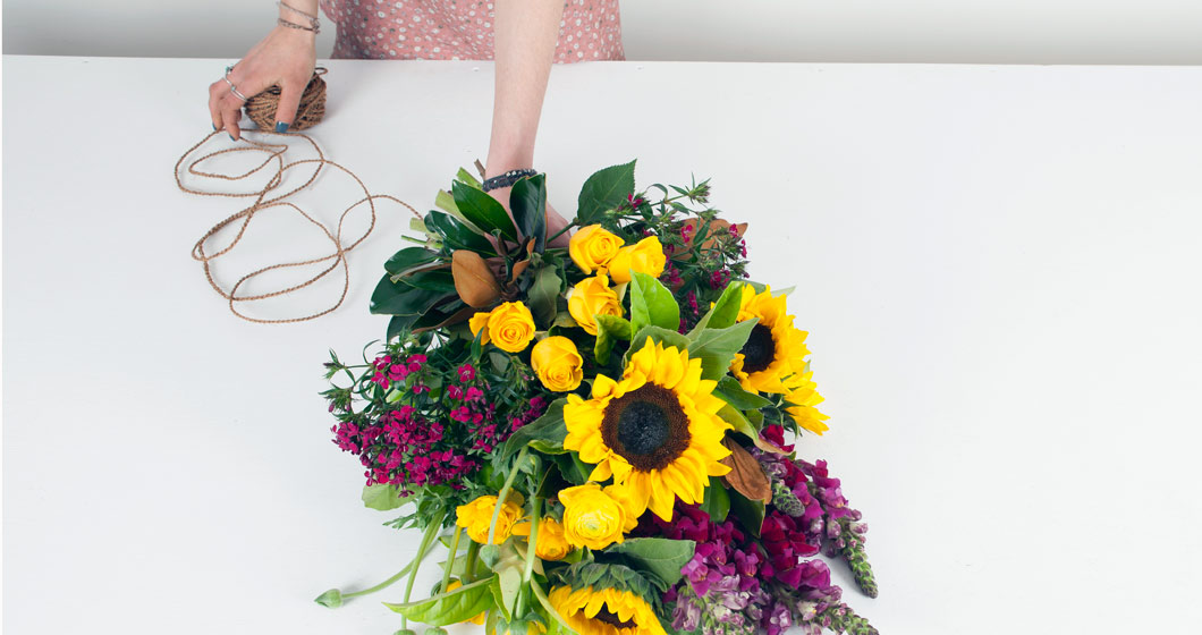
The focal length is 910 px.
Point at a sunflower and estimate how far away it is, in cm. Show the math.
Pixel: (650, 430)
Opposite edges: (626, 367), (684, 501)
Size in pixels = sqrt((684 - 626)^2 + (501 - 367)^2) = 146 px
True size: about 12.0 cm
Depth = focal length * true size / size in pixels = 910 * 12.0 / 146 = 74.8 cm
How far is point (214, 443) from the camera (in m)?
0.97
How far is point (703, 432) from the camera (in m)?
0.73
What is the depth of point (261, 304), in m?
1.11
